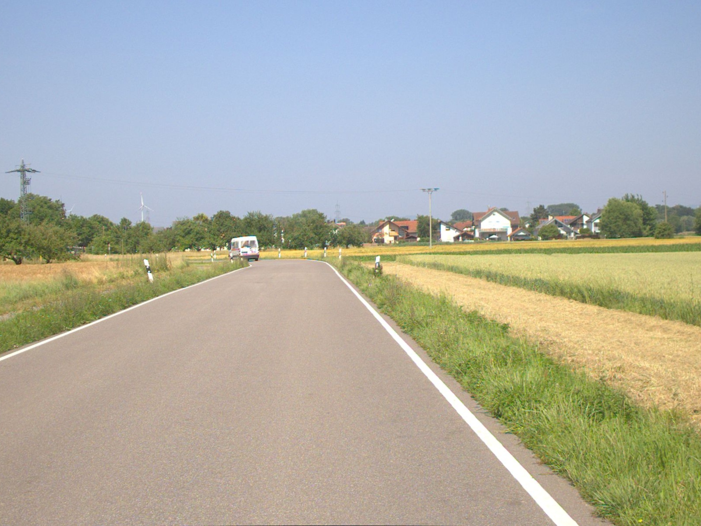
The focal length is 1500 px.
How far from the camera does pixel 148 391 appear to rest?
49.0 ft

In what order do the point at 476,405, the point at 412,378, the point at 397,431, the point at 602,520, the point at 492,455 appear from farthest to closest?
the point at 412,378
the point at 476,405
the point at 397,431
the point at 492,455
the point at 602,520

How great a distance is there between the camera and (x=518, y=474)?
9705 millimetres

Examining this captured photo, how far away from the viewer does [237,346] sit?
67.9 ft

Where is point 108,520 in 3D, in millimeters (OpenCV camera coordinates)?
(-1297, 1372, 8034)

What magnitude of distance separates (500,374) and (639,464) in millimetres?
5520

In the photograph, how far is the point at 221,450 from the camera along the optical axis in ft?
34.9

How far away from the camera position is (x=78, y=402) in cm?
1416

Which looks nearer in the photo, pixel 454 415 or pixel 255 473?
pixel 255 473

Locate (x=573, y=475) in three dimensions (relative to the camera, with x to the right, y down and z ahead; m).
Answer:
(1.41, 1.34, 9.53)

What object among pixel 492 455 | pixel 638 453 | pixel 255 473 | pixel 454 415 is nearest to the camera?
pixel 638 453

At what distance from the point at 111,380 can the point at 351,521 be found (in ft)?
27.9

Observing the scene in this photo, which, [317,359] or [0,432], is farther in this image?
[317,359]

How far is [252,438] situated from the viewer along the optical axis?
11237mm

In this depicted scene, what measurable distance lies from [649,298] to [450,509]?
29.0 metres

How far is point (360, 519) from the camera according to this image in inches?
318

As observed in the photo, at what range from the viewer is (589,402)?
11.6m

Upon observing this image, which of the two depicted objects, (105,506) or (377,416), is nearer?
(105,506)

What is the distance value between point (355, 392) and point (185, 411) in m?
2.33

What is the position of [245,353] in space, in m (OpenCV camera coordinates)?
(-1.36, 1.15, 19.27)

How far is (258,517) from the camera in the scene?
8.19 metres

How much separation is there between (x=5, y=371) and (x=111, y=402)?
15.3ft

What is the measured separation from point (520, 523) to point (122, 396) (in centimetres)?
728
